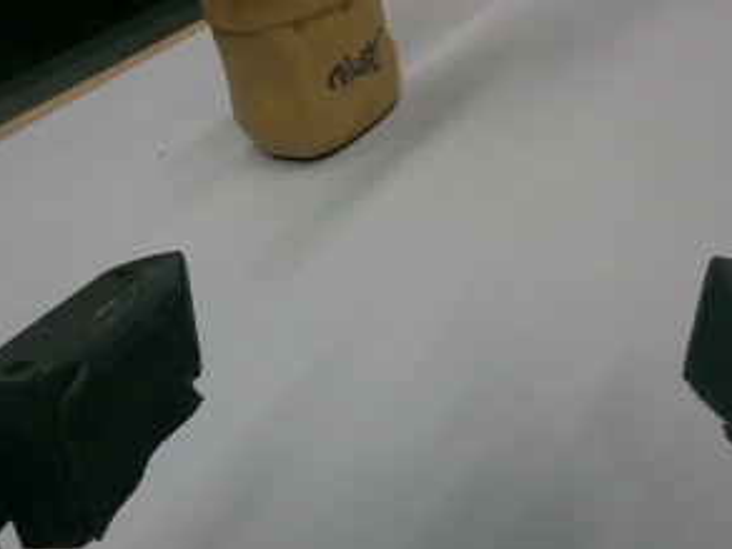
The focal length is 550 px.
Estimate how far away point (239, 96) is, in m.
0.247
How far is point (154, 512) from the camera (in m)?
0.146
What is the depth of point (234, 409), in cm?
16.5
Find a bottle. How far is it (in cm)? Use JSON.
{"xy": [304, 48], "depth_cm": 22.2}
